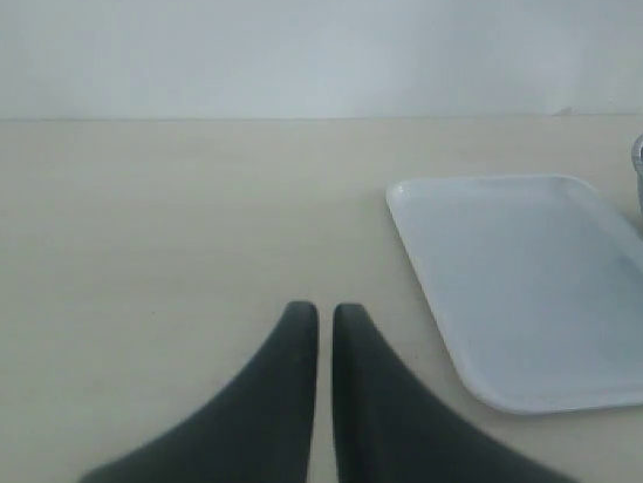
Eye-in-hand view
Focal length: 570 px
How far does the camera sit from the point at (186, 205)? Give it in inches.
About 19.8 in from the camera.
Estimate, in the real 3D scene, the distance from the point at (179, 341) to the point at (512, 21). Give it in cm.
It's about 50.0 cm.
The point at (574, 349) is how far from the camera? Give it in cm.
About 36.8 cm from the camera.
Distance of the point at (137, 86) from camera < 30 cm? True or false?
False.
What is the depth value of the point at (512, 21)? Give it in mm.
About 626 mm.
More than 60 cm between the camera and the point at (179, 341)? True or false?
False.
